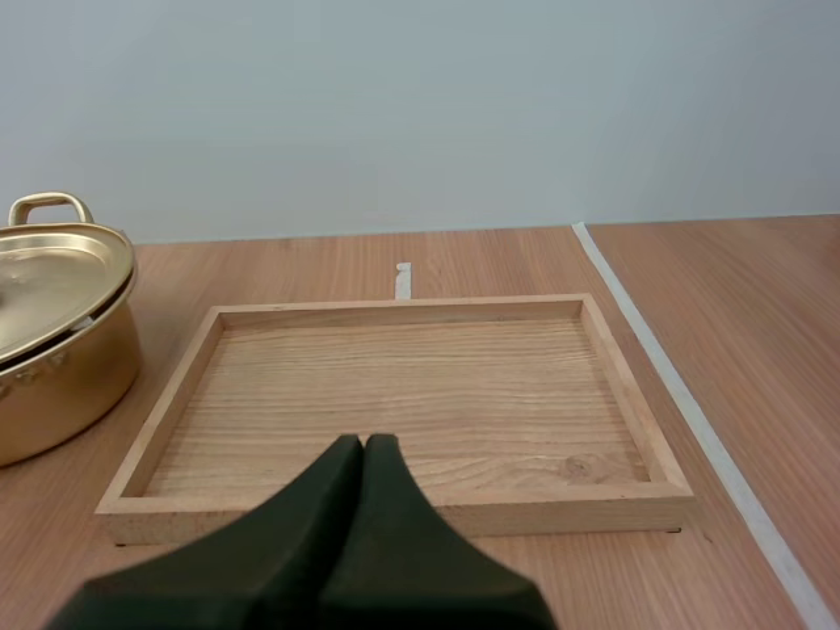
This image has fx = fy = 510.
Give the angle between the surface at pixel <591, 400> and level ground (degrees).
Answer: 1 deg
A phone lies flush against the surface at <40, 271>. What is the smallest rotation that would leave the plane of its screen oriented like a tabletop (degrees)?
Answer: 9 deg
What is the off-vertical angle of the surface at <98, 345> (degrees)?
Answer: 19 deg
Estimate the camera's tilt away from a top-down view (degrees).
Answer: 54 deg
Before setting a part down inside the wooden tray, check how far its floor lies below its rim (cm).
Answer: 1.6 cm
